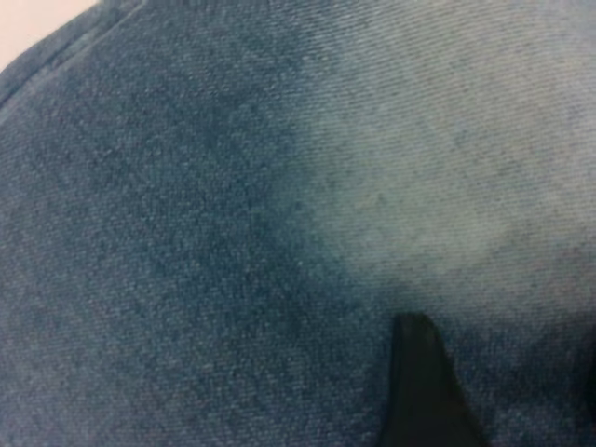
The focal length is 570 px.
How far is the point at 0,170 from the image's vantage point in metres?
0.13

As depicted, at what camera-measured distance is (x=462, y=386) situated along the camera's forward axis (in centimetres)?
9.5

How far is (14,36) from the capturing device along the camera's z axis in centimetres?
15.8

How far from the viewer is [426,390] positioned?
0.09 meters

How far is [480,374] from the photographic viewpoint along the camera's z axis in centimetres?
11.2

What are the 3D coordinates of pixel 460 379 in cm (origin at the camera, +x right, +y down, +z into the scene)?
(2.6, 2.5, 9.6)

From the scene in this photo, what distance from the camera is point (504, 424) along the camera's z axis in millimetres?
111

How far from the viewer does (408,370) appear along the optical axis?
0.10 meters

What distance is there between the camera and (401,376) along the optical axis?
10.0 cm

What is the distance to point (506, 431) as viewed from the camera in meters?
0.11

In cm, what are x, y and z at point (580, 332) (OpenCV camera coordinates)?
(5.3, 2.0, 11.0)

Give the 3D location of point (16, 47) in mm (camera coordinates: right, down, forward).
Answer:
(-78, -50, 157)
